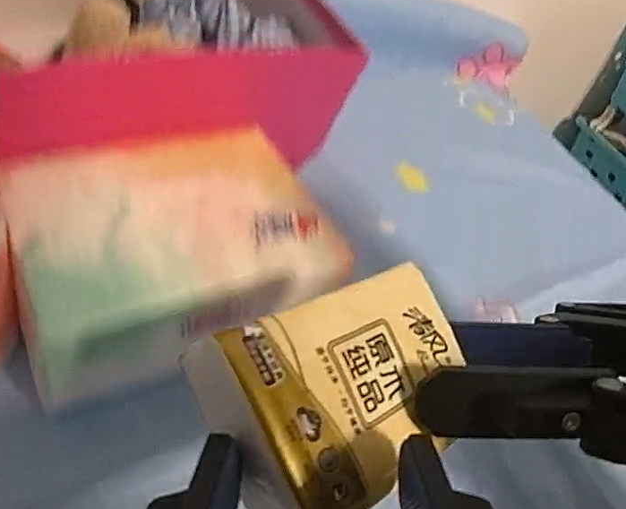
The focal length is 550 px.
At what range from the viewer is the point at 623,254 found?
41.2 cm

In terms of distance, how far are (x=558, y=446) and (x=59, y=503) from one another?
9.24 inches

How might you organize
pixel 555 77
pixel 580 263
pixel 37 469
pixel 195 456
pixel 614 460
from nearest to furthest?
1. pixel 614 460
2. pixel 37 469
3. pixel 195 456
4. pixel 580 263
5. pixel 555 77

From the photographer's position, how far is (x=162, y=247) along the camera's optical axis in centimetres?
18.1

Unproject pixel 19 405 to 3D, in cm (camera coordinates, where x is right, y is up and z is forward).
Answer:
(-11.0, -5.4, 17.9)

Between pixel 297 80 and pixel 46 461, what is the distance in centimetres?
19.0

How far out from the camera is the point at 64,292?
0.158m

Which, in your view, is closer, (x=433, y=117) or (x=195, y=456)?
(x=195, y=456)

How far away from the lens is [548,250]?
368 mm

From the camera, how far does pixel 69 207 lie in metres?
0.177

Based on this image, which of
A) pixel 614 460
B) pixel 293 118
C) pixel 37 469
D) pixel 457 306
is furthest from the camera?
pixel 457 306

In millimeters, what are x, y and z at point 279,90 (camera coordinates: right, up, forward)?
(-15, 75, 245)

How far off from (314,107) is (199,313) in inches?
5.21

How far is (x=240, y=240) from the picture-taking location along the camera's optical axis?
0.645 ft

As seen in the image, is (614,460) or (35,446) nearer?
(614,460)

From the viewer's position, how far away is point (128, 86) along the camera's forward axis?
19.6 centimetres

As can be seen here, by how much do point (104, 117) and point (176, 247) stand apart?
0.212ft

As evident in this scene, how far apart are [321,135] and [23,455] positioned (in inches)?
8.42

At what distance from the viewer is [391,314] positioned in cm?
13.8

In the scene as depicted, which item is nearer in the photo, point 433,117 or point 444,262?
point 444,262

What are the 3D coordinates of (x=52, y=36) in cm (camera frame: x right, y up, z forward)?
(-17.3, 15.1, 32.1)

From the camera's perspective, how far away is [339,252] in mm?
217

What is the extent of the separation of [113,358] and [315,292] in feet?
0.271
